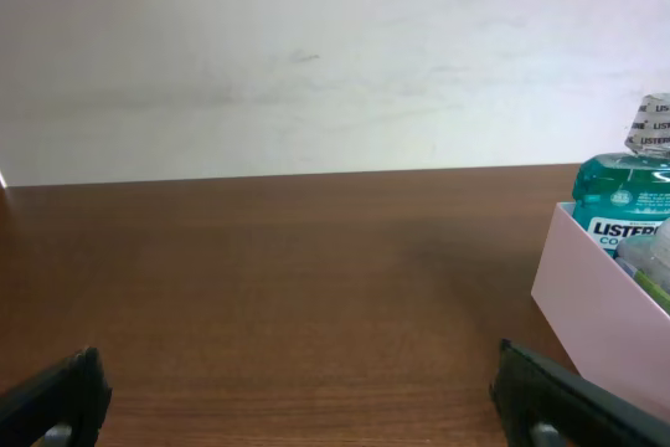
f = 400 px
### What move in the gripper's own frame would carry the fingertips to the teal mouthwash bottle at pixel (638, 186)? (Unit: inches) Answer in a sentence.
Using the gripper's own axes, the move from the fingertips to the teal mouthwash bottle at pixel (638, 186) is 8.7 inches to the right, 0.8 inches down and 6.9 inches forward.

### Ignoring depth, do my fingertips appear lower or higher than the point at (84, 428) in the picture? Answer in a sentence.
The fingertips are higher in the picture.

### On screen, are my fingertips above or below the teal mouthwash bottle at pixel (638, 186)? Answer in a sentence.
The fingertips appear below the teal mouthwash bottle at pixel (638, 186) in the picture.

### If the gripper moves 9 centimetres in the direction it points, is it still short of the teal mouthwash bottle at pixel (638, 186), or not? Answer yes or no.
yes

